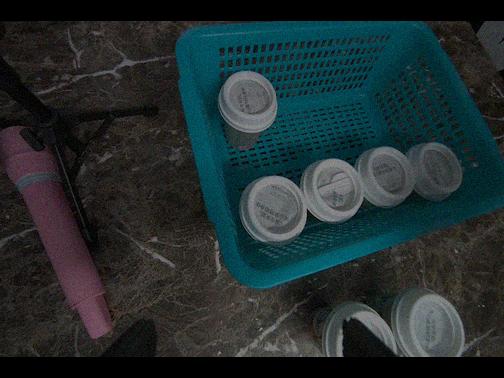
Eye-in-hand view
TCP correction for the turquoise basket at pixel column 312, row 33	Right 3 inches / up 6 inches
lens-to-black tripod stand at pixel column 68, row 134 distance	9 inches
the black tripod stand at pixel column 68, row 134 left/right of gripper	Left
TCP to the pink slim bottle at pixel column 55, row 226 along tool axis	5 inches
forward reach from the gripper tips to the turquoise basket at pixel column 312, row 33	11 inches
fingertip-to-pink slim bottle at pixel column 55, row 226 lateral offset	Left 8 inches
